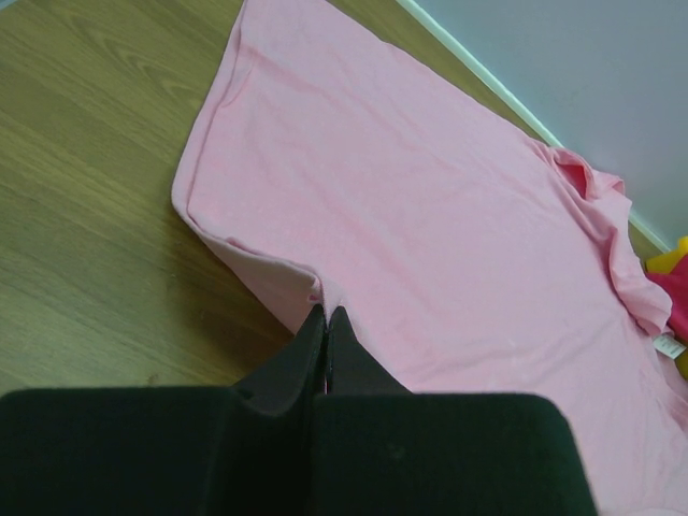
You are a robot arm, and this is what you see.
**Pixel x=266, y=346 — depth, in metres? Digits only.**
0.268

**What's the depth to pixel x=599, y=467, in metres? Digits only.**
0.395

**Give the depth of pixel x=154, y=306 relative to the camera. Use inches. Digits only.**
9.5

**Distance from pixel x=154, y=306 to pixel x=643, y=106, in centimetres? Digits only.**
63.3

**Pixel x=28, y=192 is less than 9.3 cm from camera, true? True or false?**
false

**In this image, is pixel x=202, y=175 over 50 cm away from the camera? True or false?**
false

